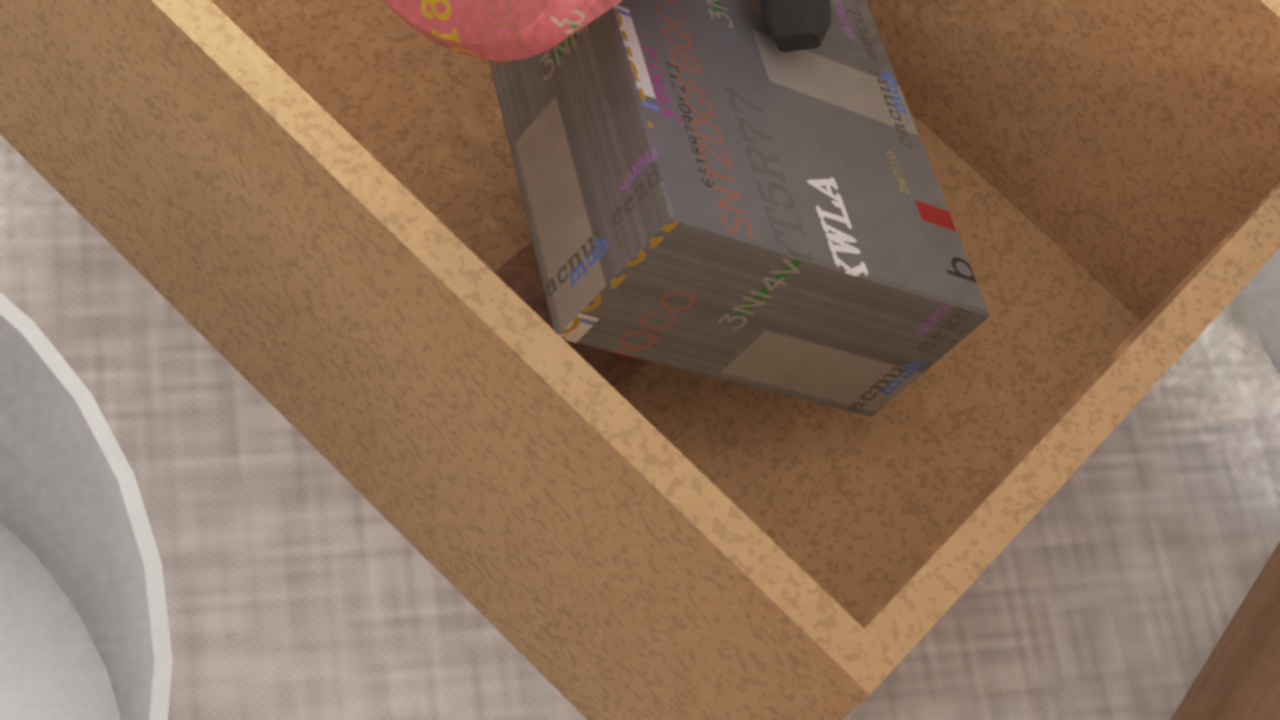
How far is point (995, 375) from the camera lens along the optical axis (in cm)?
54.9

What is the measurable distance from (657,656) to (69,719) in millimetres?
133

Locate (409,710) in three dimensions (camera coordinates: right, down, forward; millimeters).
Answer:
(-53, 81, 480)

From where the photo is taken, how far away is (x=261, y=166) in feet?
1.373

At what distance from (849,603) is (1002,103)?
14.1 cm

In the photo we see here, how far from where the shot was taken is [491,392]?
16.12 inches

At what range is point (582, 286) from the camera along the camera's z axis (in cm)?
45.0

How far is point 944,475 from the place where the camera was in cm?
53.3

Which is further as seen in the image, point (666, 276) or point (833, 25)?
point (833, 25)

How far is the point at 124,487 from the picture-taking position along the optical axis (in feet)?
1.206

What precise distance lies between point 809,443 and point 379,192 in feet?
0.554

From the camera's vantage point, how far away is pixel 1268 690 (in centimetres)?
45.6

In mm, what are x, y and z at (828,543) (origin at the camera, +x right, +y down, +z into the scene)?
(47, 46, 518)

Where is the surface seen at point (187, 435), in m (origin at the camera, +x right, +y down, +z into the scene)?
(-0.108, 0.018, 0.496)

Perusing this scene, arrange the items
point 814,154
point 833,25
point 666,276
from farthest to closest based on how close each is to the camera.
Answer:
1. point 833,25
2. point 814,154
3. point 666,276

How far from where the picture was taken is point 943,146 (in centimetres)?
57.7

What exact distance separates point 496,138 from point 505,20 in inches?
5.41

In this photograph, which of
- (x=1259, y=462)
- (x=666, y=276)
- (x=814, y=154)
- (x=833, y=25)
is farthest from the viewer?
(x=1259, y=462)

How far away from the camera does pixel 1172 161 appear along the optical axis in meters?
0.520

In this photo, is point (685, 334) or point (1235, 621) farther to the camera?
point (1235, 621)

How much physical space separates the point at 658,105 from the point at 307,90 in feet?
0.419

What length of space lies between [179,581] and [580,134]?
139 mm
